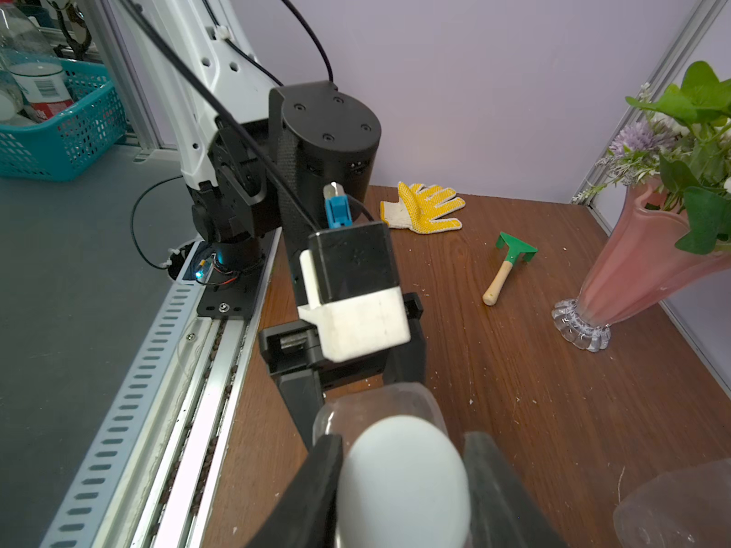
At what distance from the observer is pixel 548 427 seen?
0.38m

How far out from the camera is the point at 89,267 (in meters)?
0.49

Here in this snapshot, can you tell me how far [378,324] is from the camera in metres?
0.12

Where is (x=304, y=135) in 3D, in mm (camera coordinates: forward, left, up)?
(169, 31, 69)

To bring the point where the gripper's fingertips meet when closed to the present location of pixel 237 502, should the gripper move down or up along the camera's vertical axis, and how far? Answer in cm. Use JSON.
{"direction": "down", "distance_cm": 16.1}

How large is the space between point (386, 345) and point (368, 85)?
603 mm

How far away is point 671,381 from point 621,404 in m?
0.12

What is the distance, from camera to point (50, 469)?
1.080 ft

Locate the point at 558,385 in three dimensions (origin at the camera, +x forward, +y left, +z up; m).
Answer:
(0.424, -0.282, -0.151)

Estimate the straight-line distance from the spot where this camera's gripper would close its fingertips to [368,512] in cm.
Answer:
2.2

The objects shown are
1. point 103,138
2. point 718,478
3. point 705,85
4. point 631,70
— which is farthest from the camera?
point 103,138

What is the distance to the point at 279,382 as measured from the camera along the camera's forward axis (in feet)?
0.57

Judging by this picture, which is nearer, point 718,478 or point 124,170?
point 718,478

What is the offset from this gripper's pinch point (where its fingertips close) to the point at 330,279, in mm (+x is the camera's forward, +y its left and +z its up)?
(29, 22, 49)

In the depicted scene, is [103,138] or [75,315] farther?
[103,138]

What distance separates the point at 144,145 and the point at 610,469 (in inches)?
38.63

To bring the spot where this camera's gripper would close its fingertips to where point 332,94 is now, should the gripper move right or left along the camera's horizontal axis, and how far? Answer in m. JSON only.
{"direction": "left", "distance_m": 0.028}

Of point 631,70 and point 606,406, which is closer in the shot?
point 606,406

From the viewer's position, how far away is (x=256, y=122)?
0.822 feet

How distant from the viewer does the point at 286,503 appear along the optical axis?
0.216 ft

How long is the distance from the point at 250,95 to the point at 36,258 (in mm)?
469

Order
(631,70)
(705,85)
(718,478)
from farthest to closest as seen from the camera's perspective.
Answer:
(631,70)
(705,85)
(718,478)

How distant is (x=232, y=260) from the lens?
461mm

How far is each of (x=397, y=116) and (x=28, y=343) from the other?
65.3 cm

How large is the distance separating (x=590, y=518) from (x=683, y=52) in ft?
2.48

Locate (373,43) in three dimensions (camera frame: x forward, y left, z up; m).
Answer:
(0.557, -0.018, 0.387)

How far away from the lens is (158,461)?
1.106 ft
